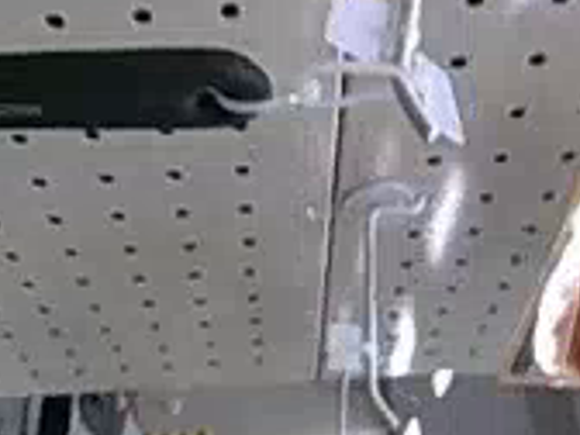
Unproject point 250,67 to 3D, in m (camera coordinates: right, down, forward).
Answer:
(-0.008, -0.031, 0.155)

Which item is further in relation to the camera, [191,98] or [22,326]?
[22,326]

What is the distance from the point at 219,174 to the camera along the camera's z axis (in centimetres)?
32.6

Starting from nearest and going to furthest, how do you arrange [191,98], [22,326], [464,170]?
[191,98] → [464,170] → [22,326]

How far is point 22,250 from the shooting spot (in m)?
0.36

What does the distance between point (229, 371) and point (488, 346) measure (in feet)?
0.56

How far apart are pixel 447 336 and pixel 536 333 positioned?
15.2 cm

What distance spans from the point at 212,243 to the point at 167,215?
3.3 centimetres

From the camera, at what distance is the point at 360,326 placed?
458 mm

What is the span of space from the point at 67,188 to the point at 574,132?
0.714 ft

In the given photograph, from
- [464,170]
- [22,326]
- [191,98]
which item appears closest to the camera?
[191,98]

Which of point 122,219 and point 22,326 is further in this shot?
point 22,326

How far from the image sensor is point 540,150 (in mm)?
324

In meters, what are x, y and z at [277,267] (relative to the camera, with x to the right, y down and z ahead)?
(-0.007, 0.026, 0.394)

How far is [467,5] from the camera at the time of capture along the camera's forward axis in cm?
25.8

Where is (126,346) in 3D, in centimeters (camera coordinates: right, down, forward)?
(-10.0, 7.9, 45.2)

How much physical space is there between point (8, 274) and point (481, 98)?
0.803 feet

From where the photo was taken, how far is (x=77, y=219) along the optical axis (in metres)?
0.34

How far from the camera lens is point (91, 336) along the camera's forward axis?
438mm

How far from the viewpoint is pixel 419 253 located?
397 mm

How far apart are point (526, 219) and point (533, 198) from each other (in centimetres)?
1.6

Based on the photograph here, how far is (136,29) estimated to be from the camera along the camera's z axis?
25.1 cm
